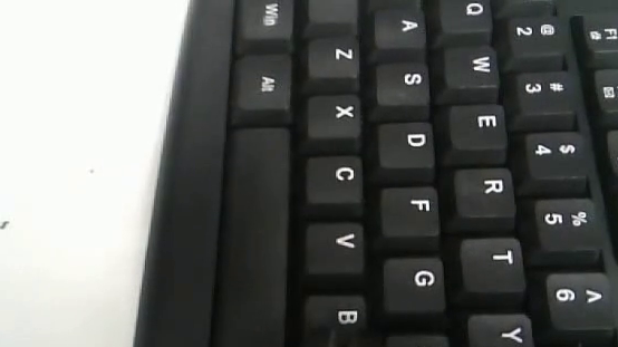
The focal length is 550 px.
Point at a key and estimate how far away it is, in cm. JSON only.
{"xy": [262, 76], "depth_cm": 15.5}
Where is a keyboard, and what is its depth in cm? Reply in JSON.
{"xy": [451, 176], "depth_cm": 14.2}
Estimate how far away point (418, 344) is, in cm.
12.6
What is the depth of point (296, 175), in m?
0.145
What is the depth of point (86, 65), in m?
0.179
